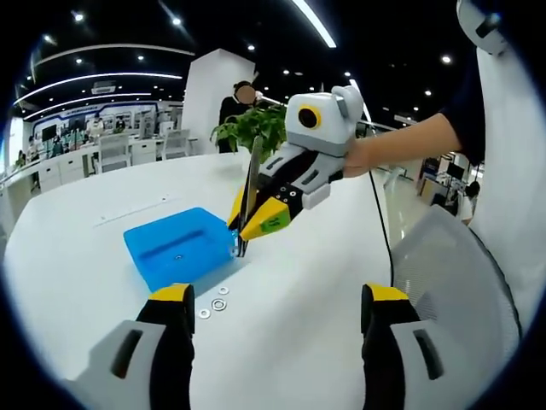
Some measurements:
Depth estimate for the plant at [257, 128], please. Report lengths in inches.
26.2 in
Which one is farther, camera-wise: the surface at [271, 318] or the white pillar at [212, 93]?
The white pillar at [212, 93]
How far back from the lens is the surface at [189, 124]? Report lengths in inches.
117.0 in
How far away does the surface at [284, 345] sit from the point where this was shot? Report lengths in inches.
6.3 in
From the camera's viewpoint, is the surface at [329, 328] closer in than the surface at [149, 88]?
Yes
